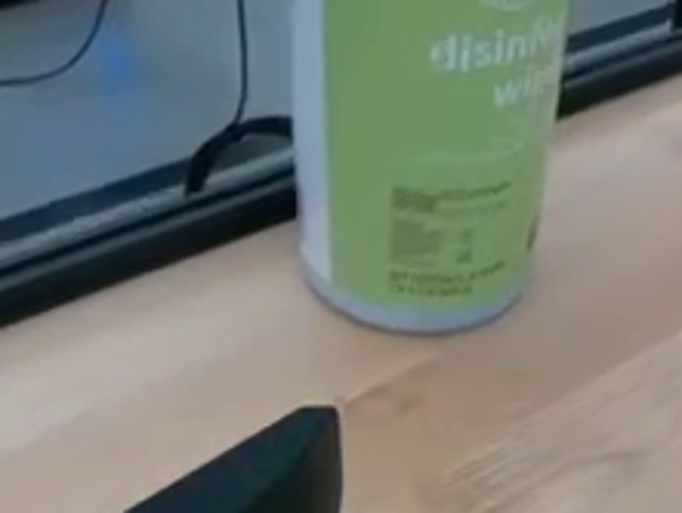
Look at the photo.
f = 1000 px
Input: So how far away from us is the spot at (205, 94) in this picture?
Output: Roughly 215.2cm.
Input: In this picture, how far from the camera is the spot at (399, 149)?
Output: 36.7cm, roughly.
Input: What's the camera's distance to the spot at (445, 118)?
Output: It's 35.4cm away.
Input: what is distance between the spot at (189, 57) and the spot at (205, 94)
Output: ~15.4cm
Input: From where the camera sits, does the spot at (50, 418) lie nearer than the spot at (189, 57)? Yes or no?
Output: Yes.
